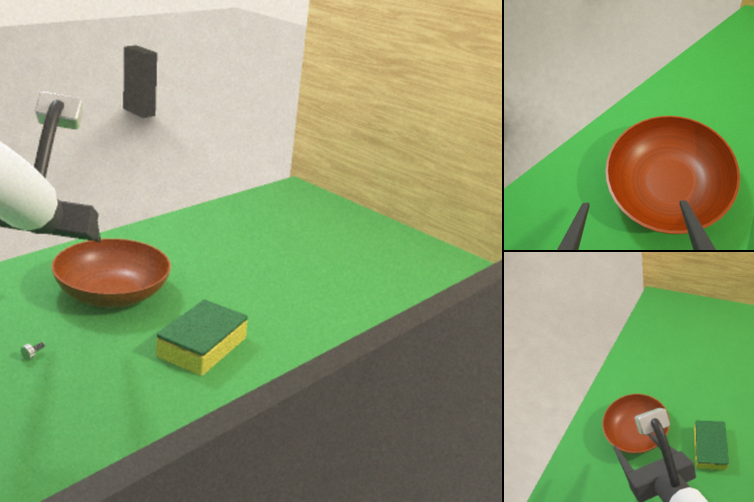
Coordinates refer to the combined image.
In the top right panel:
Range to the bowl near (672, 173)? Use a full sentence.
The picture puts the bowl near (672, 173) at a depth of 0.331 meters.

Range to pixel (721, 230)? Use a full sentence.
The picture puts pixel (721, 230) at a depth of 0.279 meters.

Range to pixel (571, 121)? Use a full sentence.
The picture puts pixel (571, 121) at a depth of 1.324 meters.

